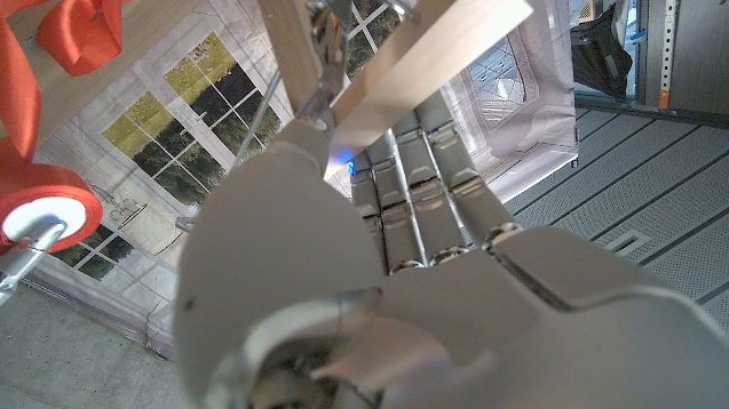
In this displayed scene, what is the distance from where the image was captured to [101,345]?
2.584 ft

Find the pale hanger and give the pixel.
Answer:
(438,58)

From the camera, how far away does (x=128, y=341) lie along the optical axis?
853 mm

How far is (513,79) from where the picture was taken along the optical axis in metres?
0.705

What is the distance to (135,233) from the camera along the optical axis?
26.90 inches

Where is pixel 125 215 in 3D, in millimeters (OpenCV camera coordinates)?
(-634, 27, 658)

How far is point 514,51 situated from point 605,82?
153.1 cm

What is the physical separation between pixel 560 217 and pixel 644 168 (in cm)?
48.8

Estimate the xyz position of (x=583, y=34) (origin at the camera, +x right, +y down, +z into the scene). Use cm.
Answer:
(129.5, -92.5, 156.8)

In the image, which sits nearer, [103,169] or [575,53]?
[103,169]

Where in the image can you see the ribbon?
(45, 205)

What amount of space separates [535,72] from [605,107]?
5.561ft

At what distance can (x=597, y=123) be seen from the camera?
180.7 centimetres

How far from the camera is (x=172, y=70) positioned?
21.84 inches

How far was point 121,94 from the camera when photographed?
0.554 meters

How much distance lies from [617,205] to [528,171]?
99.6 cm

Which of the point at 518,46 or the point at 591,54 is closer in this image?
the point at 518,46

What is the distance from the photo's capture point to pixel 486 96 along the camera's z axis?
0.711 metres

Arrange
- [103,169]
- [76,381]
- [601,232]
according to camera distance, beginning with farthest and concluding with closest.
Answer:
[601,232] > [76,381] > [103,169]
